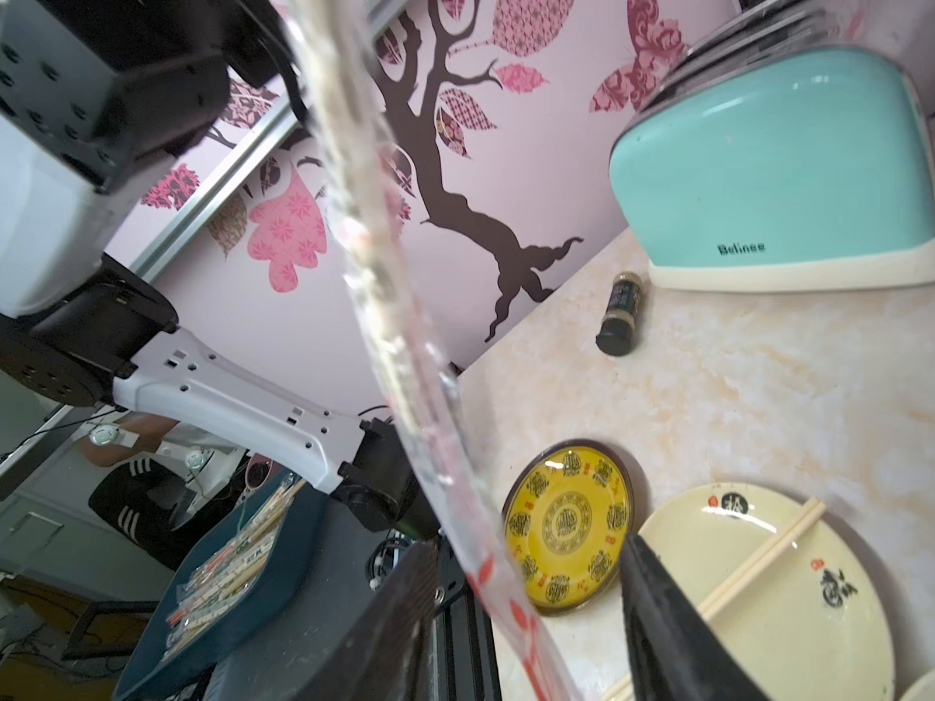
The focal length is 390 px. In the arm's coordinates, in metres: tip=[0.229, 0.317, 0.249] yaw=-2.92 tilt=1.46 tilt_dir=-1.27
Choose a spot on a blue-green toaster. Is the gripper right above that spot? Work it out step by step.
Blue-green toaster: at (779, 163)
Spot straight below the gripper: below the image
Error right in the image ~ 0.175 m
Error up in the image ~ 0.271 m
Image right, in the arm's axes = (cos(yaw), sin(yaw)) = (cos(-2.92), sin(-2.92)) = (-0.976, -0.220)
Image up, in the arm's axes = (-sin(yaw), cos(yaw)) = (0.220, -0.976)
Move = error right * image right + error up * image up = 0.175 * (-0.976, -0.220) + 0.271 * (0.220, -0.976) = (-0.111, -0.303) m
Target = tip + move = (0.229, 0.317) + (-0.111, -0.303) = (0.118, 0.014) m
Distance to move = sqrt((-0.111)**2 + (-0.303)**2) = 0.323 m
Lined up (within 0.02 m)? 0.323 >= 0.02, so no
